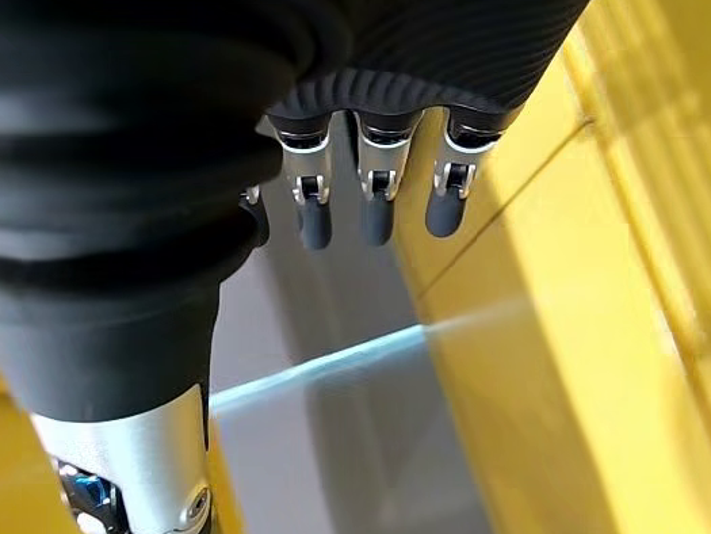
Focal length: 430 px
1. From where this photo was taken, how far away is the spot at pixel <379, 500>, in m?
0.740 m
2. How far away from the viewer does the spot at pixel <614, 67> sit, in m?
0.173 m
3. Distance of the spot at pixel <385, 193> from the lens, in m?
0.172 m
4. What depth would a depth sensor at the camera report for the spot at pixel <676, 275>, in m?
0.164 m
5. The spot at pixel <367, 41> and the spot at pixel <661, 15>: which of them is farther from the lens?
The spot at pixel <661, 15>
6. Estimate how far from the lens the spot at pixel <57, 439> is. I need it in m.
0.069 m
7. how far between the spot at pixel <661, 15> and the spot at pixel <676, 275>
I need it in m.
0.096 m
